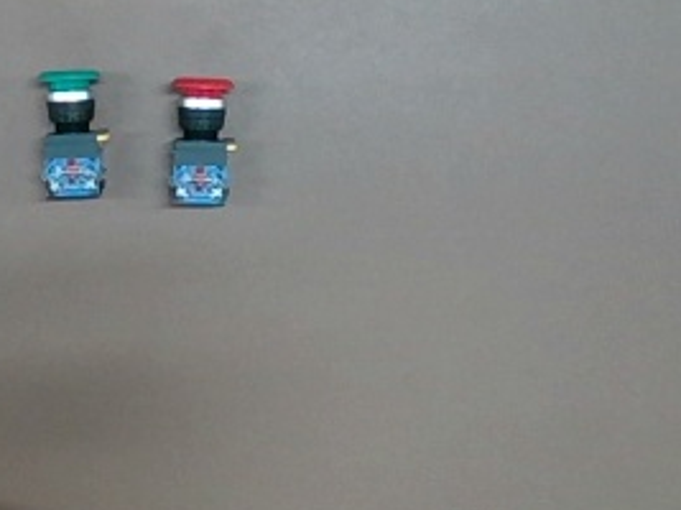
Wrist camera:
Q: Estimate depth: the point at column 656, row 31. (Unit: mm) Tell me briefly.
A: Close to 645 mm.
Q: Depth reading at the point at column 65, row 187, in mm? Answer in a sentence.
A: It's about 583 mm away.
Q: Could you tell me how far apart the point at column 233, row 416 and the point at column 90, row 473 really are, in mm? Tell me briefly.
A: 101 mm
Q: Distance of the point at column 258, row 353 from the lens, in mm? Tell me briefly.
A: Somewhere near 645 mm.
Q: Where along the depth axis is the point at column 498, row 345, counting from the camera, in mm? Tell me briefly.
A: Roughly 664 mm.
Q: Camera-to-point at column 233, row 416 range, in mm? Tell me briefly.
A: Somewhere near 649 mm.
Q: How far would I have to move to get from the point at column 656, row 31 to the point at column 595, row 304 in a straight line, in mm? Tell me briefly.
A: Around 179 mm.
